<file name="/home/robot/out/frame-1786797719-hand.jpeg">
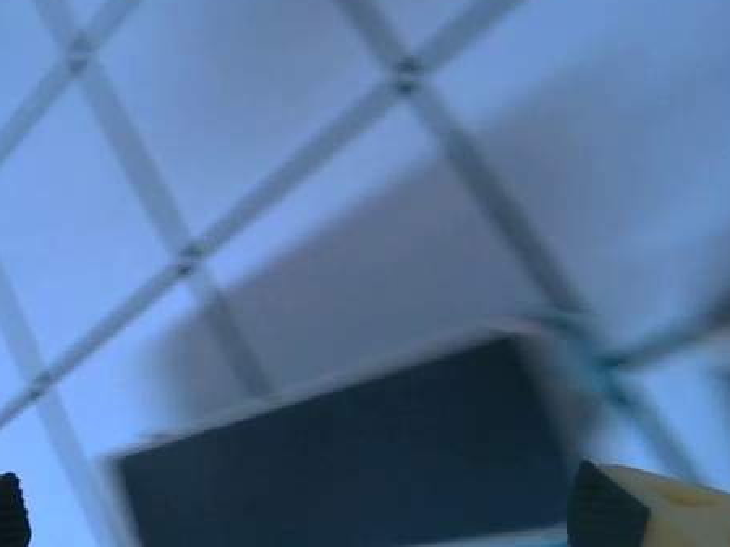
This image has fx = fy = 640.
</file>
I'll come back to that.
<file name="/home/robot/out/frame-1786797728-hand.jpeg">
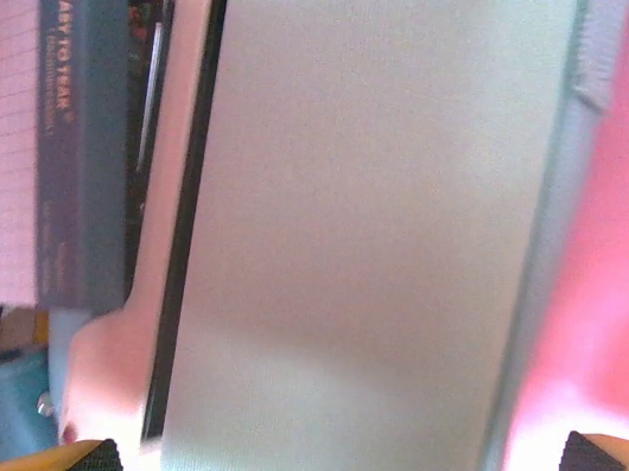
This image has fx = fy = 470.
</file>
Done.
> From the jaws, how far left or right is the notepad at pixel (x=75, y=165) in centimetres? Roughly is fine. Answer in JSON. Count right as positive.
{"right_cm": -6}
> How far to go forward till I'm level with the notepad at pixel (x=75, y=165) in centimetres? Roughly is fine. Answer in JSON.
{"answer_cm": 4}
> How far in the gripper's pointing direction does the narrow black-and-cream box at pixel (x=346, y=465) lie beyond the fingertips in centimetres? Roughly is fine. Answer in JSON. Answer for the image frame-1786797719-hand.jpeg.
{"answer_cm": 4}
